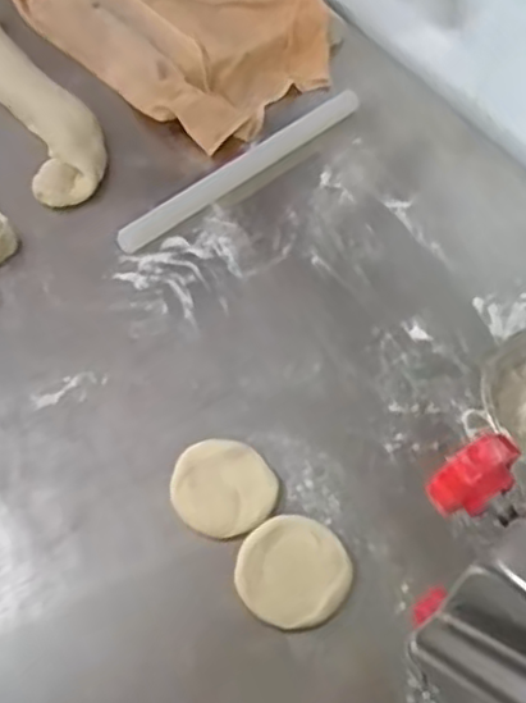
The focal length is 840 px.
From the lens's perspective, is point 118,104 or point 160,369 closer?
point 160,369

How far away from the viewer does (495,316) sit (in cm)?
81.3

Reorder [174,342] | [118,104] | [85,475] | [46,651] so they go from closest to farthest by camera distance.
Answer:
[46,651] < [85,475] < [174,342] < [118,104]

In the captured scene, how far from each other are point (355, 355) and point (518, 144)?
1.284ft

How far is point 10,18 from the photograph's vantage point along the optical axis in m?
1.04

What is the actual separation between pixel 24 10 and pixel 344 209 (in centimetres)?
51.7

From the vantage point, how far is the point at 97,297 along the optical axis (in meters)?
0.83

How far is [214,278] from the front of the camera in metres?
0.84

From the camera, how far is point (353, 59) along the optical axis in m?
1.04

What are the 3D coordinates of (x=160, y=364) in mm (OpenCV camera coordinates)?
(-97, 11, 792)

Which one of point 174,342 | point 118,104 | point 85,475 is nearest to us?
point 85,475

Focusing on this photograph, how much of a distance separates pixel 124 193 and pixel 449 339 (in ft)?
1.30

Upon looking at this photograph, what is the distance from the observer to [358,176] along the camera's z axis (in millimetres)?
933

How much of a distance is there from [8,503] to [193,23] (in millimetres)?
611

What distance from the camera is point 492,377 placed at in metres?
0.73

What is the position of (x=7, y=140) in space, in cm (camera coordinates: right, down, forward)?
(-29.0, -23.8, 91.7)

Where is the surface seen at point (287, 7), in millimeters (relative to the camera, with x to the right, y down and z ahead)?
(30, -422, 993)

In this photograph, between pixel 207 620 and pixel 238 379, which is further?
pixel 238 379

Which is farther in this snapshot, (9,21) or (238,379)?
(9,21)

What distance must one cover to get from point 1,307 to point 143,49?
14.21 inches

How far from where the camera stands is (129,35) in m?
0.97

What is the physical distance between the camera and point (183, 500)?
27.66 inches

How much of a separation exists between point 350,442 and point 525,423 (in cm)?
15.0
